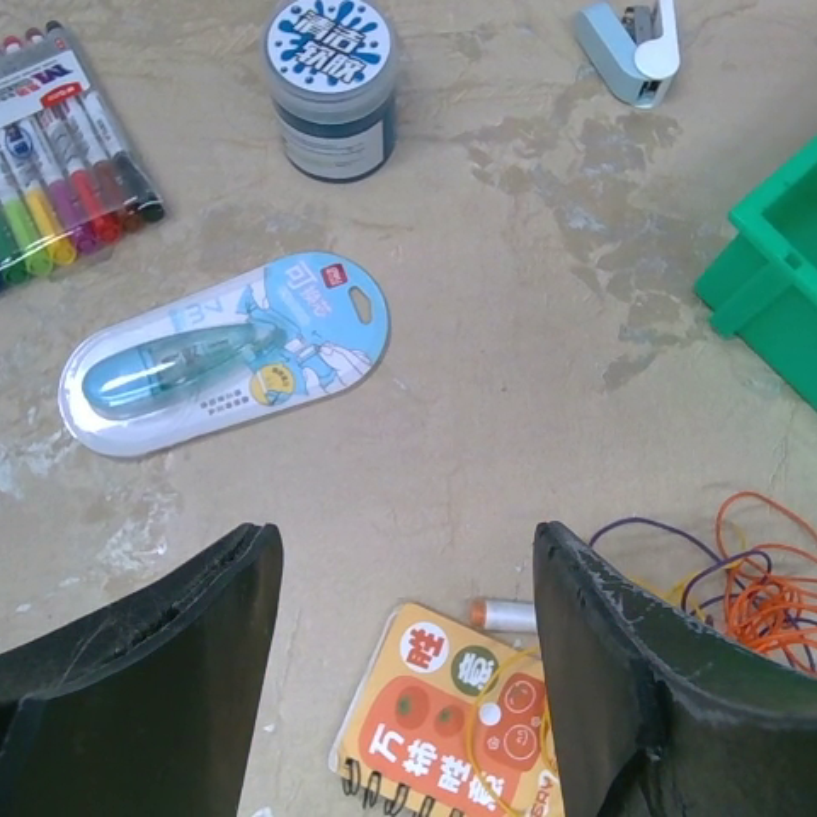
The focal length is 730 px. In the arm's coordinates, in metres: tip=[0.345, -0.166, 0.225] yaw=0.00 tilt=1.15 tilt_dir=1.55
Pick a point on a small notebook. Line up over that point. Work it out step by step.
Small notebook: at (404, 766)
Spot straight below the gripper: (403, 604)
Offset right in the picture ≈ 0.002 m
Offset up in the picture ≈ -0.069 m
Picture right, in the arm's axes = (cos(yaw), sin(yaw)) = (cos(0.00), sin(0.00)) = (1.000, 0.000)
Picture up, in the arm's axes = (-sin(yaw), cos(yaw)) = (0.000, 1.000)
Move = offset right × picture right + offset up × picture up = 0.002 × (1.000, 0.000) + (-0.069) × (0.000, 1.000) = (0.002, -0.069) m
Goal = tip + move = (0.345, -0.166) + (0.002, -0.069) = (0.347, -0.235) m
Distance to move = √(0.002² + (-0.069)²) = 0.069 m
Lined up before moving (within 0.02 m)? 0.069 ≥ 0.02, so no
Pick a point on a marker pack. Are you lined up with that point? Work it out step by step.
Marker pack: at (33, 162)
Spot straight below the gripper: (403, 604)
Offset right in the picture ≈ -0.201 m
Offset up in the picture ≈ 0.224 m
Picture right, in the arm's axes = (cos(yaw), sin(yaw)) = (cos(0.00), sin(0.00)) = (1.000, 0.000)
Picture up, in the arm's axes = (-sin(yaw), cos(yaw)) = (0.000, 1.000)
Move = offset right × picture right + offset up × picture up = -0.201 × (1.000, 0.000) + 0.224 × (0.000, 1.000) = (-0.201, 0.224) m
Goal = tip + move = (0.345, -0.166) + (-0.201, 0.224) = (0.144, 0.058) m
Distance to move = √((-0.201)² + 0.224²) = 0.301 m
Lined up (within 0.02 m)? 0.301 ≥ 0.02, so no
